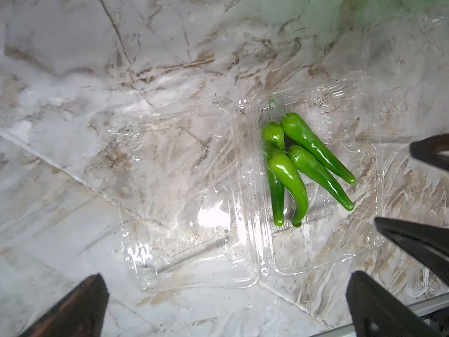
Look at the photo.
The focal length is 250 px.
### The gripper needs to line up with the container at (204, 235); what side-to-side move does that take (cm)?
Something like 2.6 centimetres to the left.

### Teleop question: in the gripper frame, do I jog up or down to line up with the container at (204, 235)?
Move the gripper down.

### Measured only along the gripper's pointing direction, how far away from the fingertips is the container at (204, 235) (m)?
About 0.135 metres along the axis.

